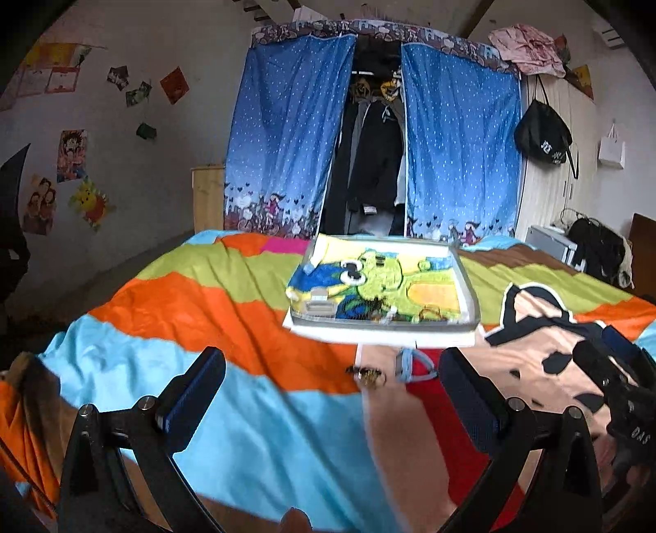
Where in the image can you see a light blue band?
(404, 365)

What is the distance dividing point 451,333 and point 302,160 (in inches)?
42.91

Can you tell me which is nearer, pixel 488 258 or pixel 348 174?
pixel 488 258

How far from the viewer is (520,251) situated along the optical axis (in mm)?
662

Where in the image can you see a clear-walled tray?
[468, 283]

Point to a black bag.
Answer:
[541, 135]

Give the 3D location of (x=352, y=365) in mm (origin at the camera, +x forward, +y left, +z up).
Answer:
(382, -37, -143)

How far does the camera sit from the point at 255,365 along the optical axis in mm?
339

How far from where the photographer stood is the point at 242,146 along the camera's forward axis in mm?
1205

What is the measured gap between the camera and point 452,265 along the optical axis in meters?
0.553

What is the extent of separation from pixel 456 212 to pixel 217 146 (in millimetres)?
2554

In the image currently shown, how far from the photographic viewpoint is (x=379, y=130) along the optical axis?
1.127 metres

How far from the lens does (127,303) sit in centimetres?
40.8

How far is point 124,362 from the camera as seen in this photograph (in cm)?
26.8

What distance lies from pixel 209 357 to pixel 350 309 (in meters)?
0.393

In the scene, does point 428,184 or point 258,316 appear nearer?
point 258,316

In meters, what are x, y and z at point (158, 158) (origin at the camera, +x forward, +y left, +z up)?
(1.715, 1.559, 1.065)

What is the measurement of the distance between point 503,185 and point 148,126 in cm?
261.9

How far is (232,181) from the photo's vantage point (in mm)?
1268

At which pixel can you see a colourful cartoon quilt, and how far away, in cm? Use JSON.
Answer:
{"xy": [205, 308], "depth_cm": 44.1}

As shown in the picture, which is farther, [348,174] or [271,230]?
[271,230]
